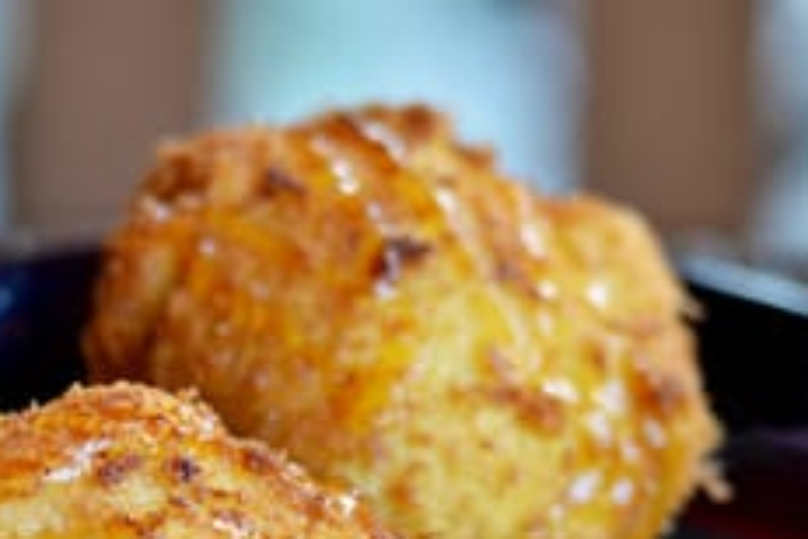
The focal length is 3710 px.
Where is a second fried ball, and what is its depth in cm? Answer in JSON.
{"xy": [421, 337], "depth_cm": 41.7}
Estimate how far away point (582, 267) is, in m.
0.441
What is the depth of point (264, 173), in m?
0.435
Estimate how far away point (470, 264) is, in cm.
42.3
